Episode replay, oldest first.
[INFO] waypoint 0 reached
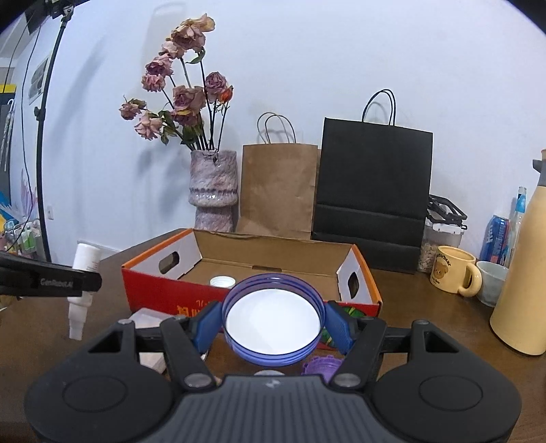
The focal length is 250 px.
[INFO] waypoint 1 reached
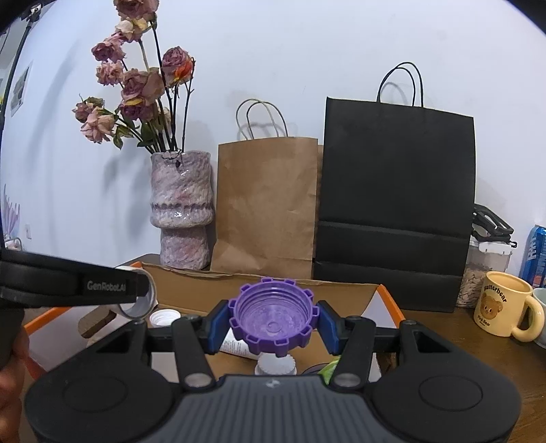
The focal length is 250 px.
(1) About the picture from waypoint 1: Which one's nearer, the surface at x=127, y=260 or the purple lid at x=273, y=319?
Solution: The purple lid at x=273, y=319
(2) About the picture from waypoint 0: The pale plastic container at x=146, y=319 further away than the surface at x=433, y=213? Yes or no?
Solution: No
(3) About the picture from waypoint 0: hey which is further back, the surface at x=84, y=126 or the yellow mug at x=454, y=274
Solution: The surface at x=84, y=126
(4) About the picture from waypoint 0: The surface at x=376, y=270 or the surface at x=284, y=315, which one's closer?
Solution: The surface at x=284, y=315
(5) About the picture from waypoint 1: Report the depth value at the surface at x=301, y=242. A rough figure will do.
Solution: Around 44cm
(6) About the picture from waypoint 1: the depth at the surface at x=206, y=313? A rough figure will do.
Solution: Around 33cm
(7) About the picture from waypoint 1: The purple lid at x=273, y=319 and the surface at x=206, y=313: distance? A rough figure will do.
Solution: Around 22cm
